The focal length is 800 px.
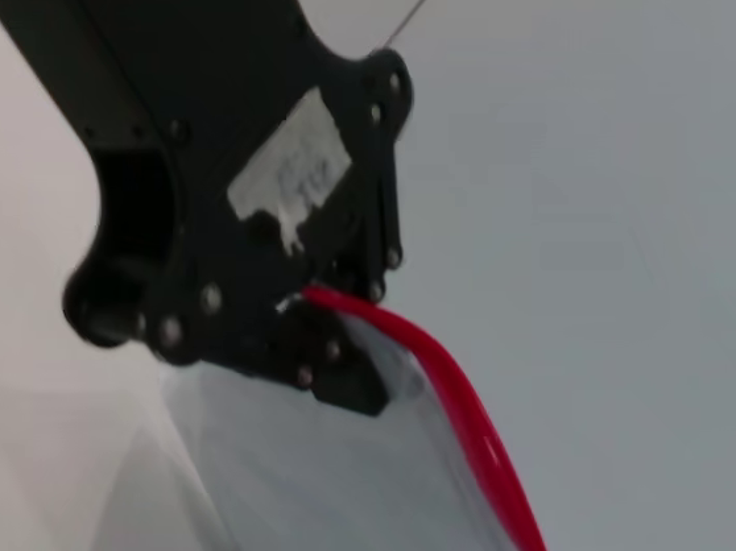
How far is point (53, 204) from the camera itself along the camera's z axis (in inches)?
18.40

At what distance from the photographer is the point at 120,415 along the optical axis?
409 millimetres

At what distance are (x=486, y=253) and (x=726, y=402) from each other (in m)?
0.171

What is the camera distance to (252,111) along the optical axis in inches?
6.15

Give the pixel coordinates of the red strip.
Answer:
(476, 440)

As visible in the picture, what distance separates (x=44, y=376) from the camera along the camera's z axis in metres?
0.427

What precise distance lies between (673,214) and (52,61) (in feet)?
1.194

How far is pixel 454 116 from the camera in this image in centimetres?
54.8

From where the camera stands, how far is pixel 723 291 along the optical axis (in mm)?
405

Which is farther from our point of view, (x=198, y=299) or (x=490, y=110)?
(x=490, y=110)

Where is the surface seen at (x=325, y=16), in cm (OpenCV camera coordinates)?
(-3.5, -21.2, 65.6)

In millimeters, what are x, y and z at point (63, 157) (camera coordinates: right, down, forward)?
(-178, -69, 474)

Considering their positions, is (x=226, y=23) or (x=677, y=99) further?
(x=677, y=99)

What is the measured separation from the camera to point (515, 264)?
19.29 inches

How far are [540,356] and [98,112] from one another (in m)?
0.356

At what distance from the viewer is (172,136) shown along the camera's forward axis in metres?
0.145

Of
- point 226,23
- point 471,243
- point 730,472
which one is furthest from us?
point 471,243

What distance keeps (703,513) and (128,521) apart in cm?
27.1
